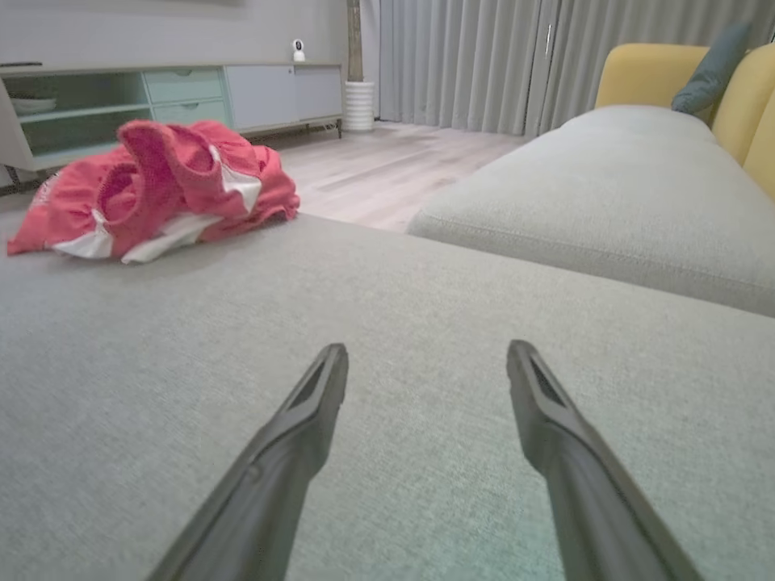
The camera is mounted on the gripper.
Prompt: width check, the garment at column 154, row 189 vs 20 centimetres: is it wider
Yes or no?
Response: no

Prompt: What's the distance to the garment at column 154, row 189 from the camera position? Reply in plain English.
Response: The distance from the camera to the garment at column 154, row 189 is 0.311 metres.

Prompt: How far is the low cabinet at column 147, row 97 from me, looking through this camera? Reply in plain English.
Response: In this image, the depth of the low cabinet at column 147, row 97 is roughly 1.810 metres.

